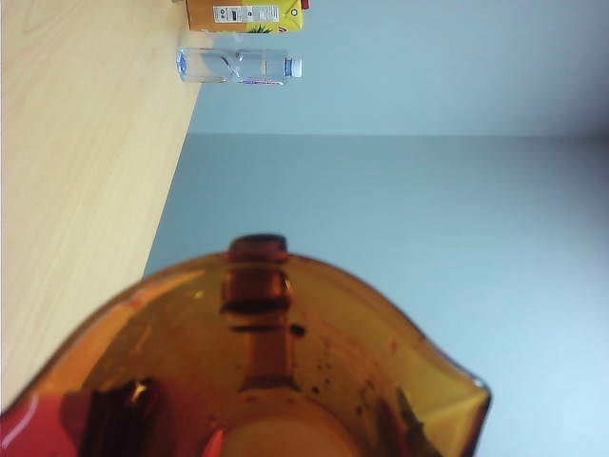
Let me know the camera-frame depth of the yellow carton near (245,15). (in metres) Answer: Approximately 0.849 metres.
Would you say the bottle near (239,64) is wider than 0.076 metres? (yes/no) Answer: No.
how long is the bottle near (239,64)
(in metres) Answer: 0.235 metres.
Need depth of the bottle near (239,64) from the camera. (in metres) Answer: Its depth is about 0.816 metres.
